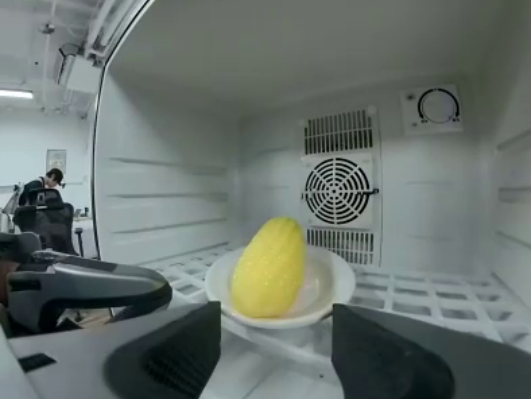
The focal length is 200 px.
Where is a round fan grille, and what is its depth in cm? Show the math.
Position in the image: (340, 192)
Edges: (318, 162), (355, 218)
Apparent size = sqrt((355 - 318)^2 + (218 - 162)^2) = 67 px
Physical size: about 8.4 cm
Distance = focal length * physical size / apparent size = 200 * 8.4 / 67 = 25.1 cm
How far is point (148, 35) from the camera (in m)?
0.14
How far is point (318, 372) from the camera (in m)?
0.23
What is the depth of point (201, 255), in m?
0.28
